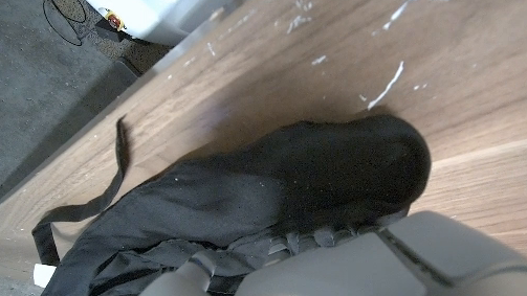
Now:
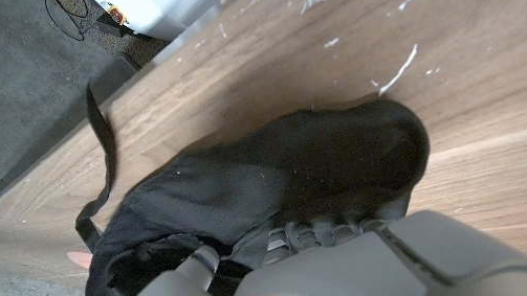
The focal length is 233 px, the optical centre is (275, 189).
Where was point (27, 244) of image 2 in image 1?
[26, 251]
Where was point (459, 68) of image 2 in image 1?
[446, 84]
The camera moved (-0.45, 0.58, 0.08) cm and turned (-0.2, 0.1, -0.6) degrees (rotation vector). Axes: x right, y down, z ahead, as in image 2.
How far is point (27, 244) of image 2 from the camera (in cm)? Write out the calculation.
In image 1: (26, 251)
Lens distortion: small
Without the rotation = (26, 251) rotated by (0.2, -0.1, 0.6) degrees = (25, 248)
Shift in y = 248 - 244 = 4 px, too small to triangulate
Depth ~ 40.5 cm
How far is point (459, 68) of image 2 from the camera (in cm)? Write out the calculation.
In image 1: (446, 84)
Lens distortion: small, but non-square pixels can throw off triangulation
Depth ~ 9.4 cm
